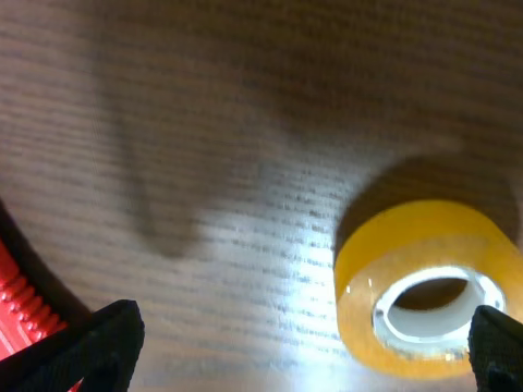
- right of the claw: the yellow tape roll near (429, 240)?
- yes
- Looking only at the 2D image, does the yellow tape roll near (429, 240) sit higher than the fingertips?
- yes
